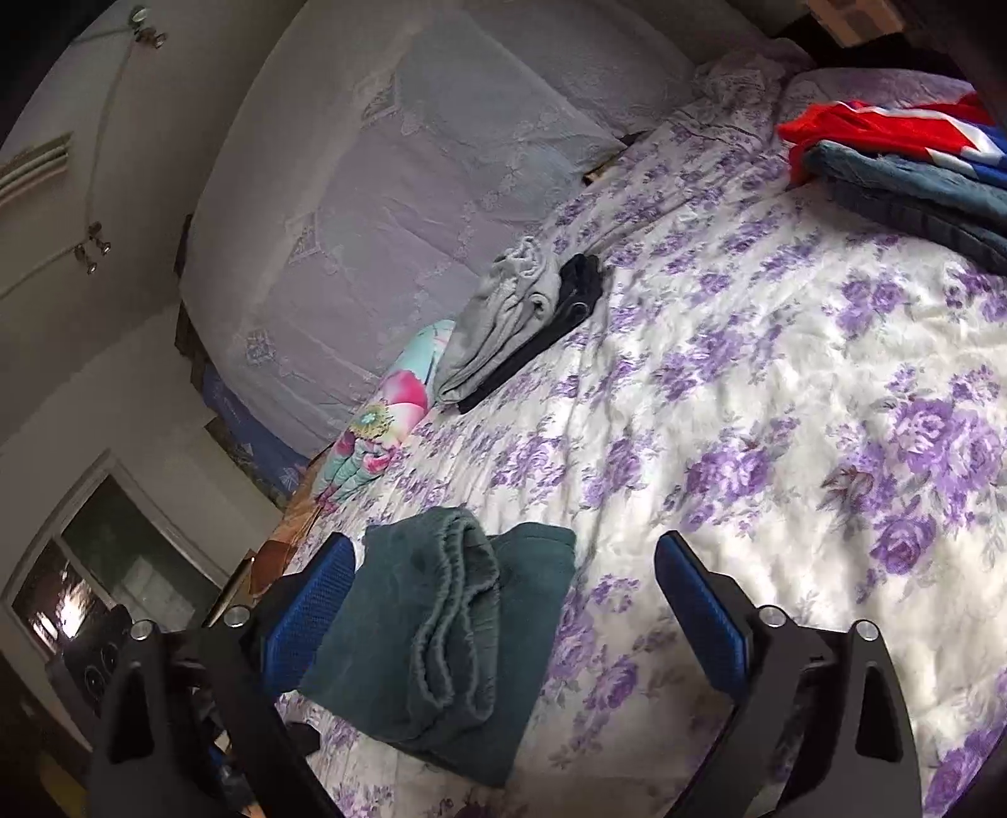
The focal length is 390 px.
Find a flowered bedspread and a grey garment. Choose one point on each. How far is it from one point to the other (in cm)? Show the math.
Flowered bedspread: pixel (785, 376), depth ≈ 13.8 cm
Grey garment: pixel (511, 305), depth ≈ 49.4 cm
Gap in the image plane ≈ 18.1 cm
Depth gap = 49.4 − 13.8 = 35.6 cm
Distance = √(gap in the image plane² + depth gap²) = √(18.1² + 35.6²) = 39.9 cm
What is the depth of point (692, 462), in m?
0.16
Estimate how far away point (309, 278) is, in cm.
95.9
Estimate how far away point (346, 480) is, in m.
0.81
